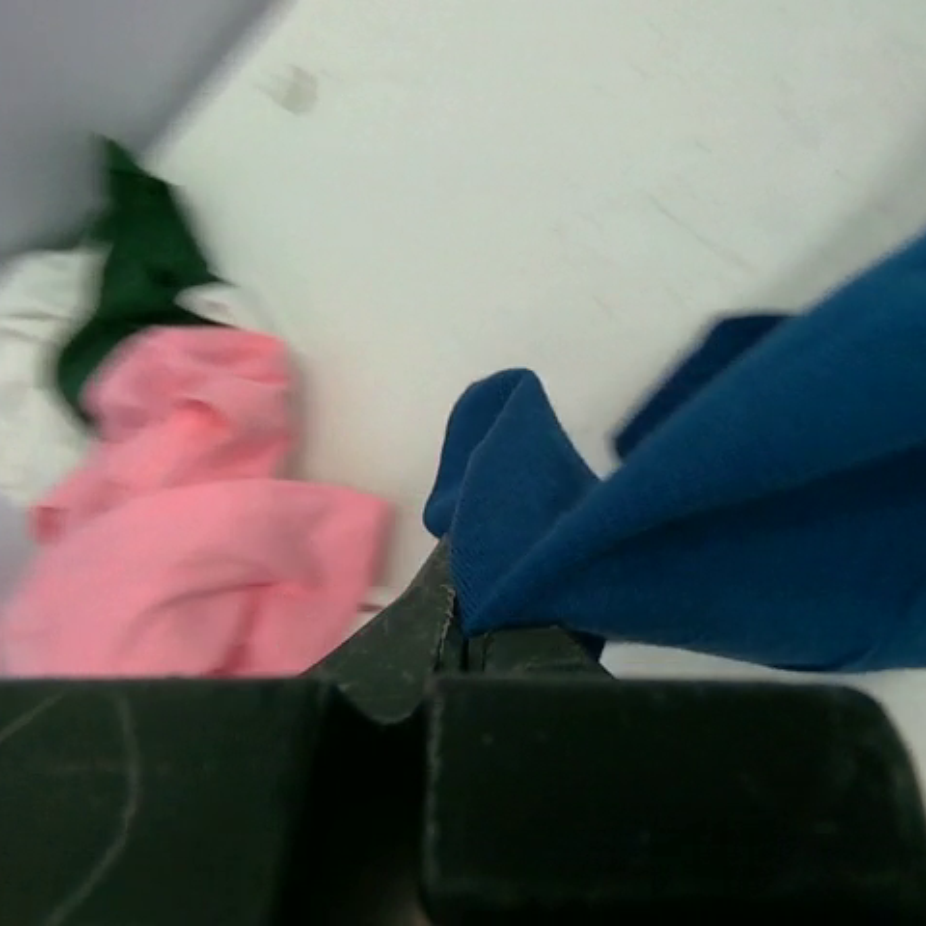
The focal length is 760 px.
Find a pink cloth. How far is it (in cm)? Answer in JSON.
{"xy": [186, 564], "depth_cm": 34.2}
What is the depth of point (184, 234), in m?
0.437
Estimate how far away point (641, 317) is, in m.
0.341
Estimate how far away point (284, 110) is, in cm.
42.3
